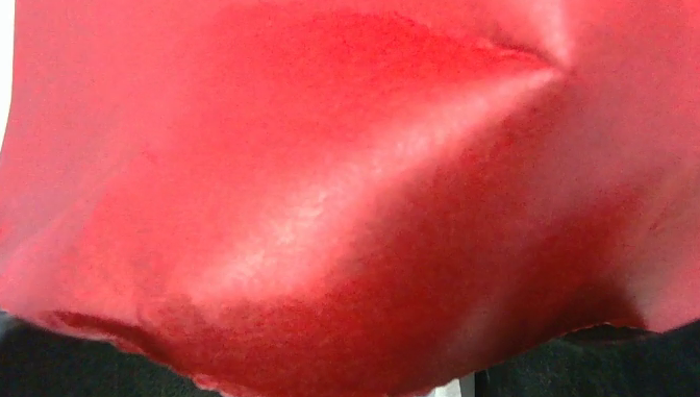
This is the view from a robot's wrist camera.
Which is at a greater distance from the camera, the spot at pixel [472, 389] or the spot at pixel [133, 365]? The spot at pixel [472, 389] is farther.
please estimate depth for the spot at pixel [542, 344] 63 mm or so.
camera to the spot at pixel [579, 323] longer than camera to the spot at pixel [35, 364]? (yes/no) yes
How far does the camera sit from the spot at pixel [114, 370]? 50 mm, roughly.
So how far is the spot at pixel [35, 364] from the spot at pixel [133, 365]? Roughly 13 mm.
